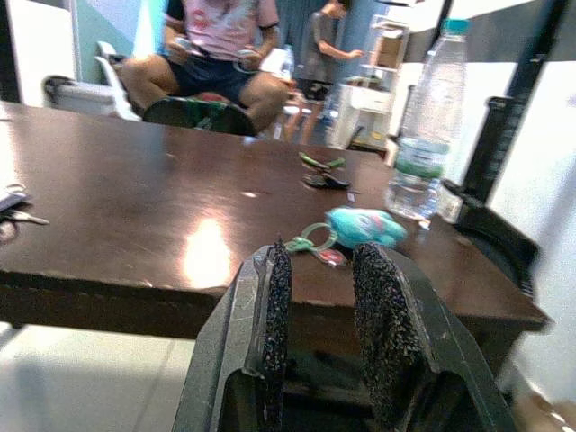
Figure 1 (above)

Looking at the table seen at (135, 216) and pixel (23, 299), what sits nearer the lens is pixel (23, 299).
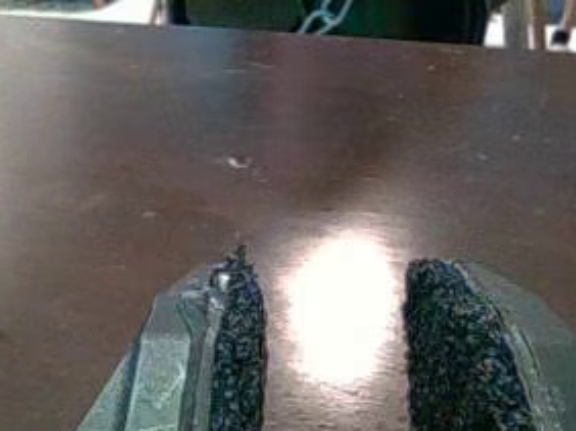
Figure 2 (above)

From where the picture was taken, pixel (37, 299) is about 0.328 m away.
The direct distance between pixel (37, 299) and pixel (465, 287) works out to 0.263 m.
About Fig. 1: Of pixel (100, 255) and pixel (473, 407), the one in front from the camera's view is pixel (473, 407).
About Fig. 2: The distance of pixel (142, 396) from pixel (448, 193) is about 0.355 m.
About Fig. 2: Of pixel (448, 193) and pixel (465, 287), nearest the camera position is pixel (465, 287).
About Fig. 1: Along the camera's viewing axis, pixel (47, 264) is 0.333 m out.
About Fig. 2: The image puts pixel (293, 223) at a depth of 0.389 m.
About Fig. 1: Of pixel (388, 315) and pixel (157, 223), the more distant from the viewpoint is pixel (157, 223).
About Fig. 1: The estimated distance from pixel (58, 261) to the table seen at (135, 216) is 0.119 m.
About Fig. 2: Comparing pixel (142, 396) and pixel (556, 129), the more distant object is pixel (556, 129).
